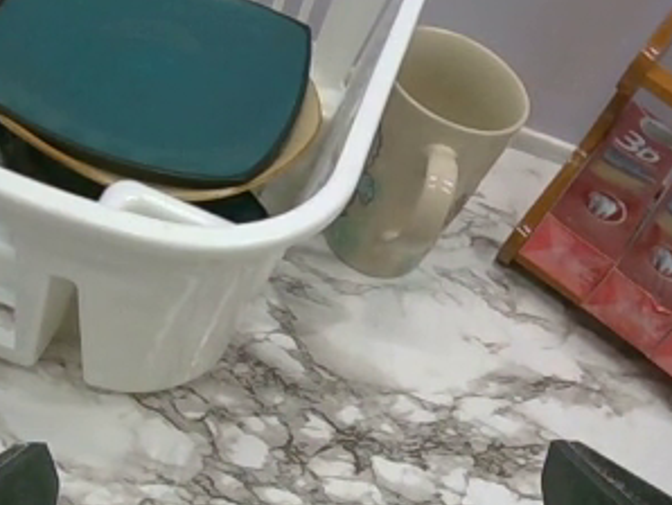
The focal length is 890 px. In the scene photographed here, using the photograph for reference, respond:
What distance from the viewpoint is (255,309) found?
54.3cm

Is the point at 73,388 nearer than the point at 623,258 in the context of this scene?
Yes

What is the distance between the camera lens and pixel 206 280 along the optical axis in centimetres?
37.8

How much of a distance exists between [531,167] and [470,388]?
9.77 inches

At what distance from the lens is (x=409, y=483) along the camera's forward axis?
49.4 cm

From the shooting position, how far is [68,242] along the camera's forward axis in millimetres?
352

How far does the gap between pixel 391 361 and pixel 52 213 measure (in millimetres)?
271

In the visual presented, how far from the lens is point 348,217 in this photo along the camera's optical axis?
1.874 feet

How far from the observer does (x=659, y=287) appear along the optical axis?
0.579m

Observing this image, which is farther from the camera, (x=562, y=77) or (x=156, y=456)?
(x=562, y=77)

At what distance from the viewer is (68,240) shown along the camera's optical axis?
350 mm

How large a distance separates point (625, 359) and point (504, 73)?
22.1 centimetres

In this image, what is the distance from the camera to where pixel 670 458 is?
0.569 meters

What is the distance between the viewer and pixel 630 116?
0.703m

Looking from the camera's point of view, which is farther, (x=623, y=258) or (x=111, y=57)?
(x=623, y=258)

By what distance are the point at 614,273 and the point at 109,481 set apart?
13.48 inches

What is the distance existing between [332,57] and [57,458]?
1.210 feet

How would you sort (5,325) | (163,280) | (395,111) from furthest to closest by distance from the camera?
(395,111), (5,325), (163,280)

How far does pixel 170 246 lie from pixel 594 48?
48.8 centimetres

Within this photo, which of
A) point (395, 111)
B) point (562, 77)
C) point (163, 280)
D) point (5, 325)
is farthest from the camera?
point (562, 77)

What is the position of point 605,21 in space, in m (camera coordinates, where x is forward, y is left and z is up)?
(0.699, -0.207, 0.176)

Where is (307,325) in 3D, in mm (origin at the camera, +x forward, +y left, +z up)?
(548, 18, -46)

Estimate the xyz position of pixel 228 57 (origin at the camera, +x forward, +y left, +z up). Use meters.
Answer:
(0.563, 0.067, 0.120)
